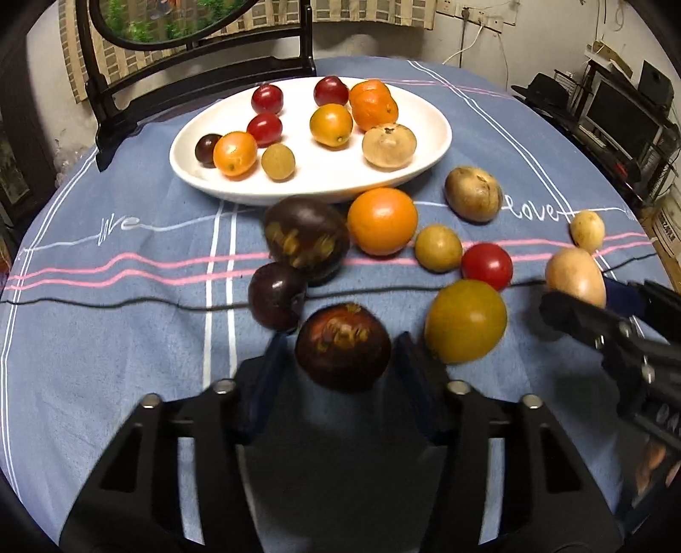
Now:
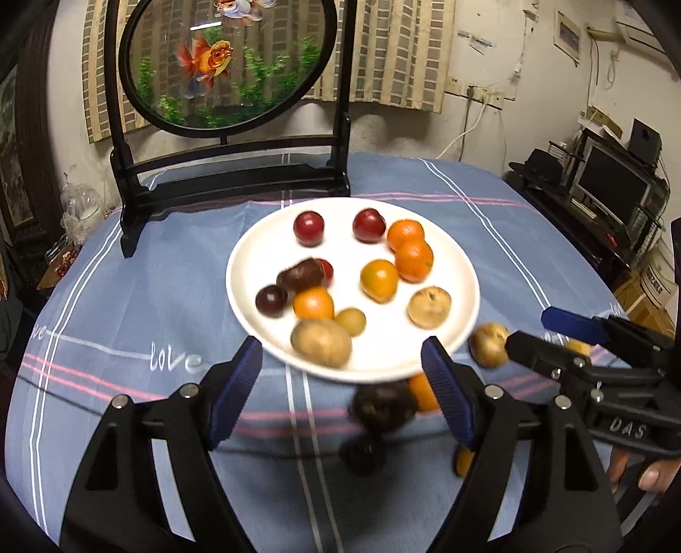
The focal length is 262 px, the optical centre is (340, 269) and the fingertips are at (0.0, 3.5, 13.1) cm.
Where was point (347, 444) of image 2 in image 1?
[257, 274]
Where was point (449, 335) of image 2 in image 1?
[411, 170]
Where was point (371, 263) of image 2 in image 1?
[321, 109]
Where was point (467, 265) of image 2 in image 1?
[439, 116]
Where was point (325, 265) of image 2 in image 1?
[271, 118]
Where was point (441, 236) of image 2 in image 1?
[410, 98]
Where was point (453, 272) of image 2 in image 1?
[423, 126]
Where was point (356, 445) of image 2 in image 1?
[266, 274]
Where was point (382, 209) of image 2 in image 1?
[347, 80]
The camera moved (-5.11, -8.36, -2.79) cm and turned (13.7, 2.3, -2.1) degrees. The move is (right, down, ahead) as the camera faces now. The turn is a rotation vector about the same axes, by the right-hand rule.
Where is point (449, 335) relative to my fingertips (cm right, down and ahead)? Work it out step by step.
Same point in image 1: (411, 170)
Lens distortion: too large to triangulate
Depth ≈ 21.0 cm
Right of the camera ≈ 9.6 cm
Down from the camera ≈ 5.7 cm
Offset = (right, down, depth) - fingertips = (9.6, 5.7, 21.0) - (0.0, 3.5, 13.1) = (9.6, 2.2, 7.9) cm
Between the fingers? no
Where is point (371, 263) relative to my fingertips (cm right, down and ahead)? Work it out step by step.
Same point in image 1: (321, 109)
Lens distortion: too large to triangulate
Depth ≈ 24.7 cm
Right of the camera = (x - centre x) · depth / focal length = (371 - 340) · 24.7 / 262 = 2.9 cm
Down from the camera = (y - centre y) · depth / focal length = (263 - 269) · 24.7 / 262 = -0.6 cm
Offset = (right, down, depth) - fingertips = (2.9, -0.6, 24.7) - (0.0, 3.5, 13.1) = (2.9, -4.1, 11.6) cm
Between the fingers? no
